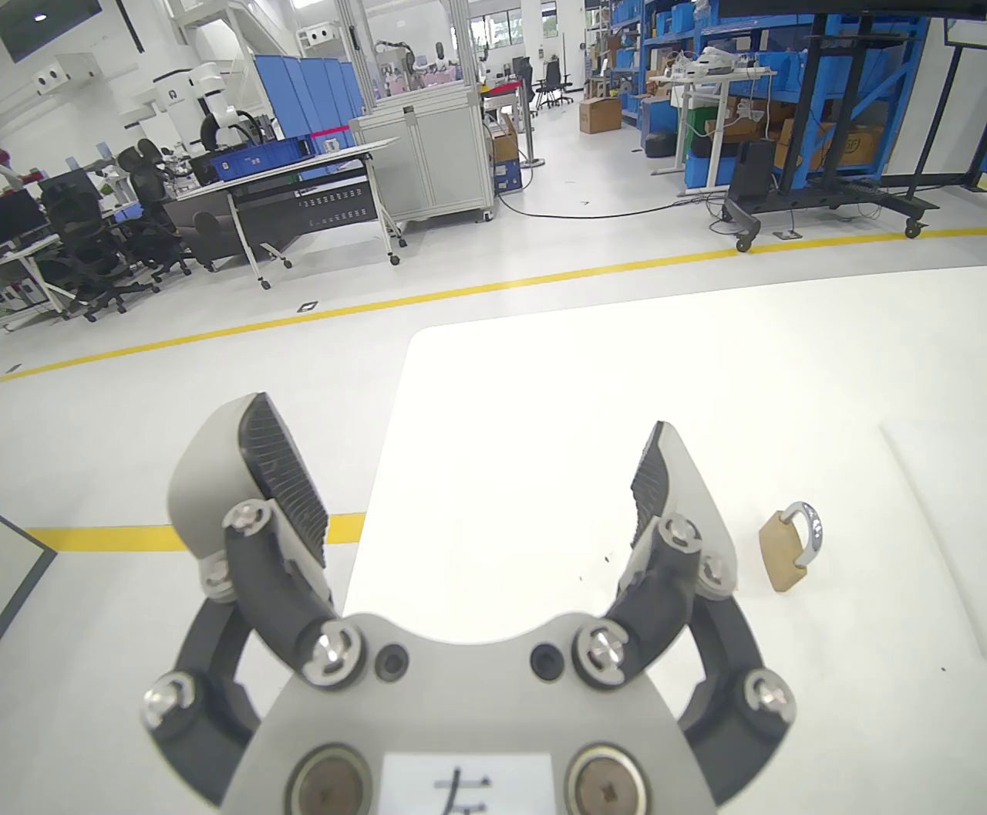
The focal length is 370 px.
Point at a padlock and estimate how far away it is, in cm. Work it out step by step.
Position in the image: (785, 552)
Edge pixels: (781, 511), (804, 576)
Span in the image = √((804 − 781)² + (576 − 511)²) = 69 px
Actual span ≈ 4.1 cm
Depth = focal length × actual span ÷ span in the image = 370 × 4.1 ÷ 69 = 22.0 cm
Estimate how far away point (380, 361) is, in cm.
180.7
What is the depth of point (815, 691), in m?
0.199
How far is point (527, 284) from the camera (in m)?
2.175
